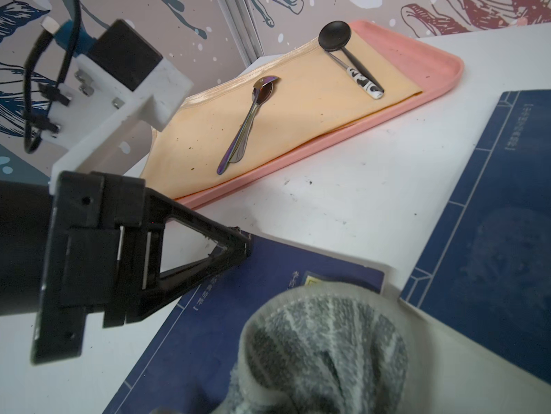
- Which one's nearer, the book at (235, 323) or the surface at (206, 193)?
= book at (235, 323)
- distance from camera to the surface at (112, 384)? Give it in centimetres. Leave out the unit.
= 15.1
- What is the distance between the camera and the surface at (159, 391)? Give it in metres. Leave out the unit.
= 0.132
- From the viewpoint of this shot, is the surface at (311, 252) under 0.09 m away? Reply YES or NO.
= NO
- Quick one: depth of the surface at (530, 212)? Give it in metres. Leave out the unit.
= 0.118
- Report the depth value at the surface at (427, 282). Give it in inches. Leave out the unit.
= 4.5
